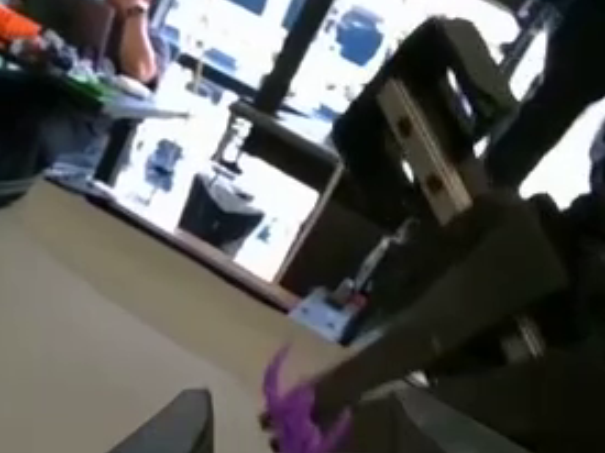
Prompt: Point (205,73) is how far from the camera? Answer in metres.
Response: 3.54 metres

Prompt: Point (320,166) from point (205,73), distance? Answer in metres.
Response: 2.54 metres

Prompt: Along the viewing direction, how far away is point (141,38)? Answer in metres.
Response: 2.48 metres

